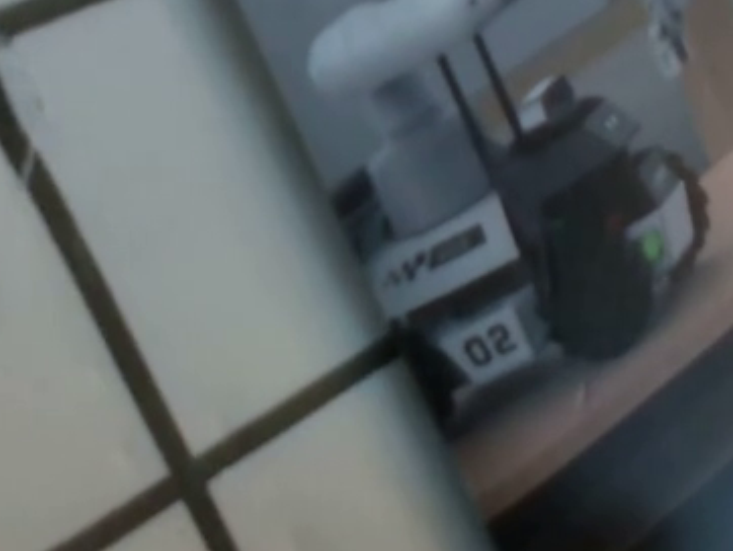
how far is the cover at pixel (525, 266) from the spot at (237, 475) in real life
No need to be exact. Around 0.04 m, point to point.
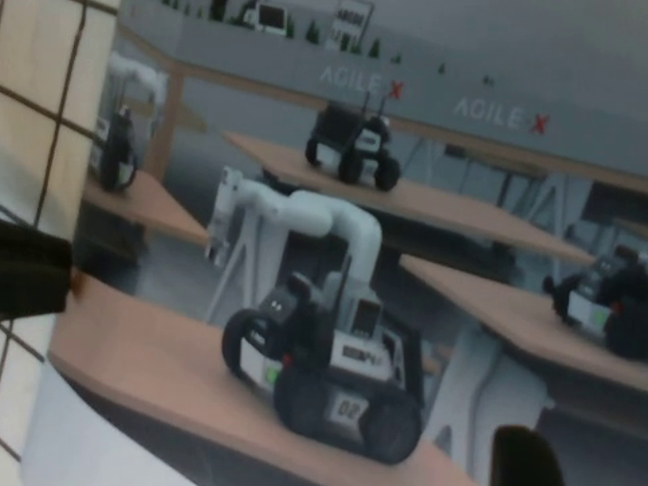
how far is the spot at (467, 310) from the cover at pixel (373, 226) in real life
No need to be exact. Around 0.03 m, point to point.
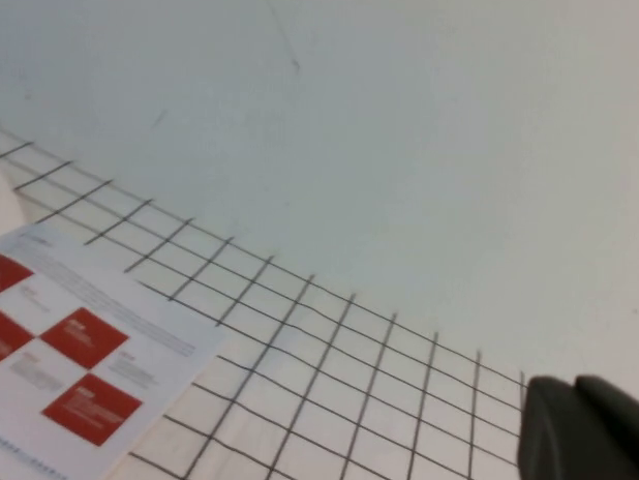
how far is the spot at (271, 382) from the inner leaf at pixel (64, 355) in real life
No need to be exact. Around 0.16 m, point to point.
